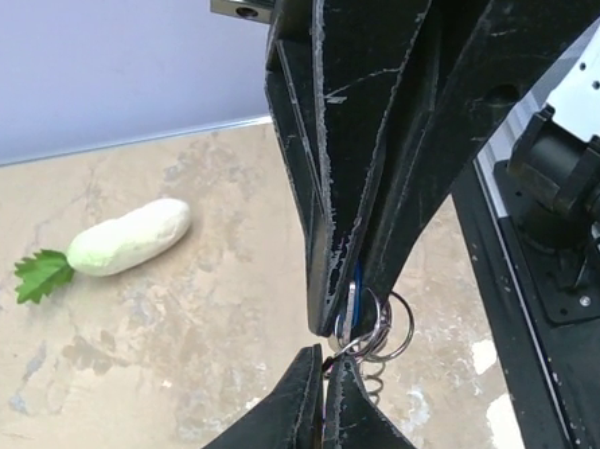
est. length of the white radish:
5.0in
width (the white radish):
2.0in
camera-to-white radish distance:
20.6in
